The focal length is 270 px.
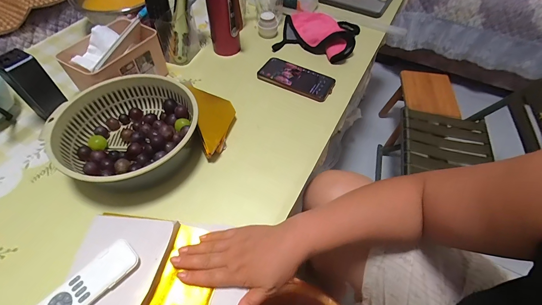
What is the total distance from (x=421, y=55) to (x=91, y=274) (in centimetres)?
150.5

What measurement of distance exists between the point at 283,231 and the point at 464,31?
132.4cm

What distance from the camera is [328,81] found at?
59.4 cm

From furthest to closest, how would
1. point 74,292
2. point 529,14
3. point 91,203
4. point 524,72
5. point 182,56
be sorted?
1. point 524,72
2. point 529,14
3. point 182,56
4. point 91,203
5. point 74,292

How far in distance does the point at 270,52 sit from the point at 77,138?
17.65 inches

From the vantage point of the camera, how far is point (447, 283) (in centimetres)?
39.8

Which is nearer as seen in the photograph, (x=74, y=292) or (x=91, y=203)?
(x=74, y=292)

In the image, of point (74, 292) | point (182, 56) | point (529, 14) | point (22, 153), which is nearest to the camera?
point (74, 292)

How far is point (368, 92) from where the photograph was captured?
4.698ft

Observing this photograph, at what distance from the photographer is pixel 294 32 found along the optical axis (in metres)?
0.71

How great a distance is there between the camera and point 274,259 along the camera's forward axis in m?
0.35

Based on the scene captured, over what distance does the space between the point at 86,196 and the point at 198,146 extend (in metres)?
0.19

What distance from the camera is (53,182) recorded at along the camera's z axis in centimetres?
46.0

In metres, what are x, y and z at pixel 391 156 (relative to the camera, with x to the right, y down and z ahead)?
(0.485, 0.014, 1.109)

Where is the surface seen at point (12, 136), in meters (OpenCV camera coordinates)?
(-0.492, -0.030, 0.523)

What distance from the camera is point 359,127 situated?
3.805 feet

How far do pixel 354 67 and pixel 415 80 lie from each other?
385 mm

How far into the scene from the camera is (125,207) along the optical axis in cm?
43.7

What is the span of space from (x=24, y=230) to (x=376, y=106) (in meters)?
1.30

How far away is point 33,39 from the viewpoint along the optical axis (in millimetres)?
1031

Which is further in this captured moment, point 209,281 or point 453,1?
point 453,1

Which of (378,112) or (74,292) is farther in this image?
(378,112)

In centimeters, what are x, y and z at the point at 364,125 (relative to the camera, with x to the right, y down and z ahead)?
(40.3, -11.7, 118.2)
